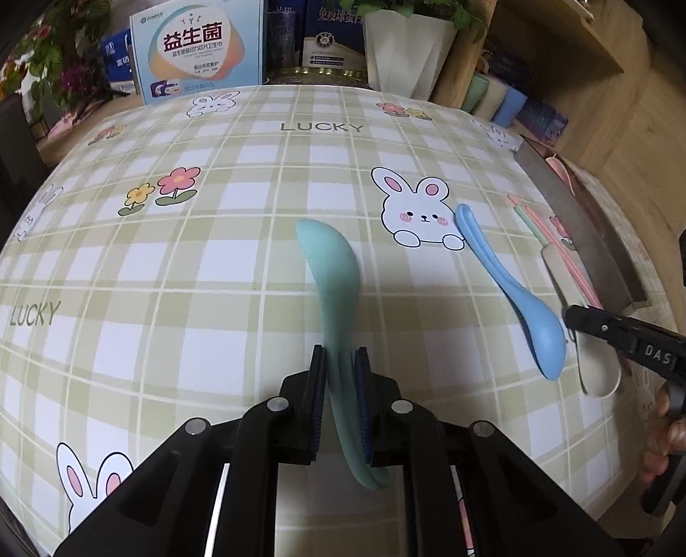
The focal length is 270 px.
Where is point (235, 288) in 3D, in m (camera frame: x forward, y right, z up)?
(0.144, -0.061, -0.005)

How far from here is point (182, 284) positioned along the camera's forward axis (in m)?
0.14

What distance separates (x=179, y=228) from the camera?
0.535 feet

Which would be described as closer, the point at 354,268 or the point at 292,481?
the point at 292,481

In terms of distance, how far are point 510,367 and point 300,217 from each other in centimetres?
17.1

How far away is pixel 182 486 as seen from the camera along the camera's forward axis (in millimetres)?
38

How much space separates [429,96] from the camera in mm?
414

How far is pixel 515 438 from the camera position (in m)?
0.11

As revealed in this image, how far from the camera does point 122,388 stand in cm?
10.0

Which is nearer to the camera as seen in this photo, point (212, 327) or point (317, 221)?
point (212, 327)

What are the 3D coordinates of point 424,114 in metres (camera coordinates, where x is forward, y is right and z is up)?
(0.339, 0.123, 0.248)

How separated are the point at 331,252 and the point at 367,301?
0.126ft

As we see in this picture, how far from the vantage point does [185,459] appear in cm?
4.7

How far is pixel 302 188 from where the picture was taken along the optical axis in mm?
198

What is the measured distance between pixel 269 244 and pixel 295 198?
48 mm

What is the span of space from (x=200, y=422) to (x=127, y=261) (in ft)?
0.48

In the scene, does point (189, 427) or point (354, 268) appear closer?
point (189, 427)
